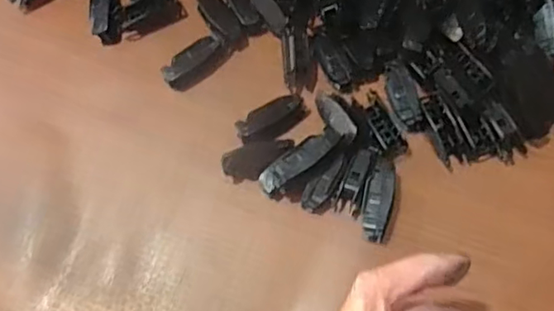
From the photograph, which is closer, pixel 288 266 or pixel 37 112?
pixel 288 266

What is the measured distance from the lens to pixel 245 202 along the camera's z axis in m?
0.373

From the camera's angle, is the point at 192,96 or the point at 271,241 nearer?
the point at 271,241

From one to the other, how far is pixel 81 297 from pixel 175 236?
0.066m

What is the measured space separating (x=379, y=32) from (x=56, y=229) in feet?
0.808

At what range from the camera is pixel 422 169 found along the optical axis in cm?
38.1

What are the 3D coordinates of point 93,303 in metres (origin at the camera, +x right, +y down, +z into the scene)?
(-0.111, 0.089, 0.352)

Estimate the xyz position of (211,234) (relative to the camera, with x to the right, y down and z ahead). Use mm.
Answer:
(-42, 49, 365)

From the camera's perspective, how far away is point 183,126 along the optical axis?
0.393m

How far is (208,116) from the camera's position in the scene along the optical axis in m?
0.397

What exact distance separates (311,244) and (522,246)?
5.34 inches

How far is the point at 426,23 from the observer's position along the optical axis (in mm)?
378

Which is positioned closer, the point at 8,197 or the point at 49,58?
the point at 8,197

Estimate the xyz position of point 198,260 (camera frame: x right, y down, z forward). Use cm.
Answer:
(-4.9, 6.4, 35.9)

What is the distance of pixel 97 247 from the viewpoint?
0.360 metres

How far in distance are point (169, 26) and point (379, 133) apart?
0.575ft

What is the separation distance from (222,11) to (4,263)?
0.220 meters

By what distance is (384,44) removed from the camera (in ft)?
1.265

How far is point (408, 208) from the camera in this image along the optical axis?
0.374 meters

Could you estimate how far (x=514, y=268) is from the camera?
367mm

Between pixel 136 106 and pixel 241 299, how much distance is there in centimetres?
15.2
